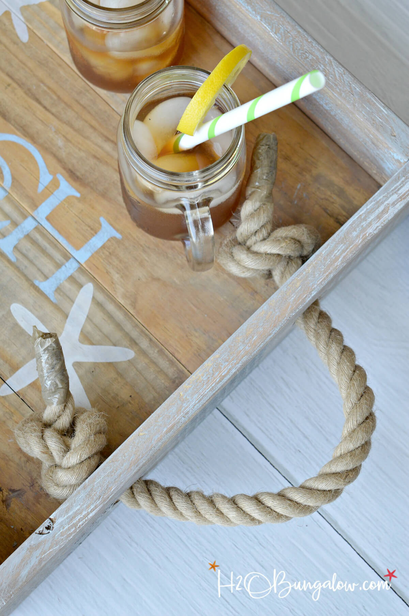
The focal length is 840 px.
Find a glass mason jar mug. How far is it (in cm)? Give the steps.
Location: (171, 186)
Endpoints: (163, 70), (197, 270)
Size in the image = √((197 - 163)² + (270 - 70)²) = 203 px
True size ≈ 12.6 cm
Distance = focal length × true size / size in the image = 840 × 12.6 / 203 = 52.1 cm
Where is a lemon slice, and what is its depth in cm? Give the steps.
Location: (213, 88)
Endpoints: (180, 131), (245, 45)
Size in the image = √((245 - 180)² + (131 - 45)²) = 108 px
True size ≈ 6.3 cm
Distance = focal length × true size / size in the image = 840 × 6.3 / 108 = 49.0 cm
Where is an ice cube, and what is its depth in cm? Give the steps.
Location: (166, 119)
Endpoints: (154, 139), (180, 96)
Size in the image = √((180 - 154)² + (139 - 96)²) = 50 px
True size ≈ 3.2 cm
Distance = focal length × true size / size in the image = 840 × 3.2 / 50 = 53.8 cm
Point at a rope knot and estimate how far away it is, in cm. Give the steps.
Location: (61, 429)
Endpoints: (46, 334), (71, 494)
Size in the image = √((71 - 46)² + (494 - 334)²) = 162 px
True size ≈ 10.2 cm
Distance = focal length × true size / size in the image = 840 × 10.2 / 162 = 52.9 cm
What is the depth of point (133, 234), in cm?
58.4
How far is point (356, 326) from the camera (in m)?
0.64
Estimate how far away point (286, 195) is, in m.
0.59
